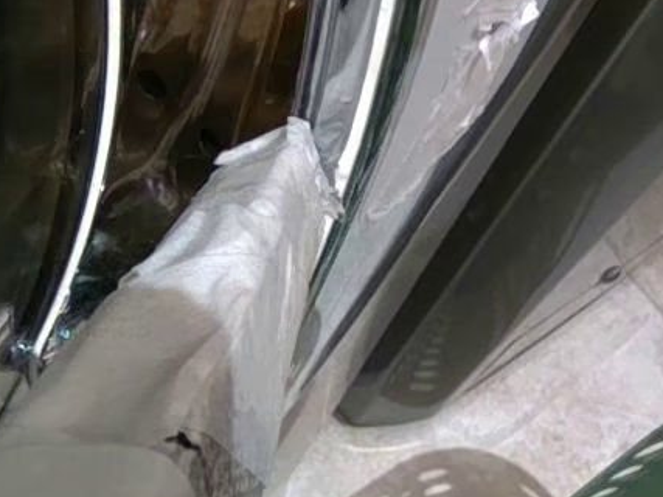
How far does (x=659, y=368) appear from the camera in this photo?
2.448 ft

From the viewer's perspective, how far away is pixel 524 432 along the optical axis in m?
0.705

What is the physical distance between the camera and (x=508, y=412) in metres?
0.709

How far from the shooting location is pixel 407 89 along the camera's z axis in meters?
0.120
